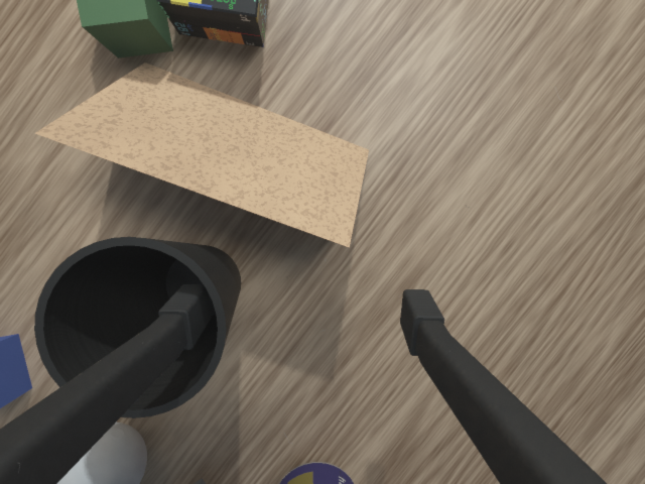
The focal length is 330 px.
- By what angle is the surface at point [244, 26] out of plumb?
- about 0 deg
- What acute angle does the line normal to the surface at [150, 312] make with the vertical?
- about 83 deg
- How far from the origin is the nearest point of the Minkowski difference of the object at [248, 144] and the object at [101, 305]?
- about 2.2 centimetres
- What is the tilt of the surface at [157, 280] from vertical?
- about 7 deg
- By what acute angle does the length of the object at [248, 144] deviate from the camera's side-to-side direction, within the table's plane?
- about 20 deg
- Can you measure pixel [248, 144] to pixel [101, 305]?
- about 9.9 centimetres
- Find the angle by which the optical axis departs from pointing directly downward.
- about 5 deg
